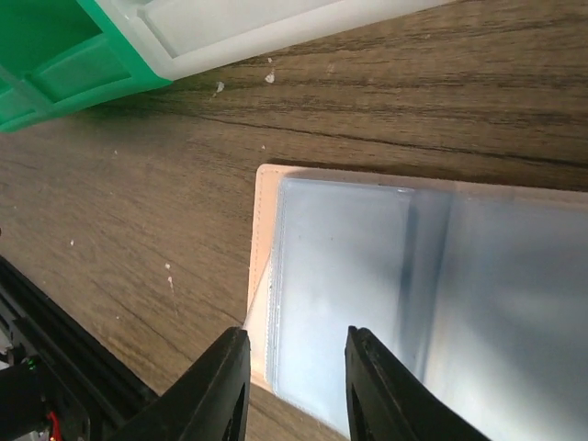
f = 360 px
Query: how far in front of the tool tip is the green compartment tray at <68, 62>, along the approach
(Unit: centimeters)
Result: approximately 12.4 cm
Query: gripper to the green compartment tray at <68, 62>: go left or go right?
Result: left
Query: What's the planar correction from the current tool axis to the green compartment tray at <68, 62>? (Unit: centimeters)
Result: 11.7 cm left, 6.8 cm up
